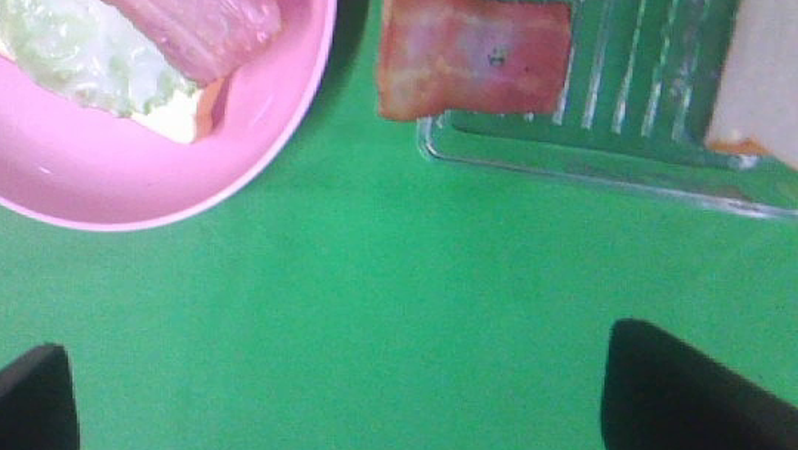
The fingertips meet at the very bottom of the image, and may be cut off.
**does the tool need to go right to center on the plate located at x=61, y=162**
no

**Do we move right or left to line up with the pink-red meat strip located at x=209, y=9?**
left

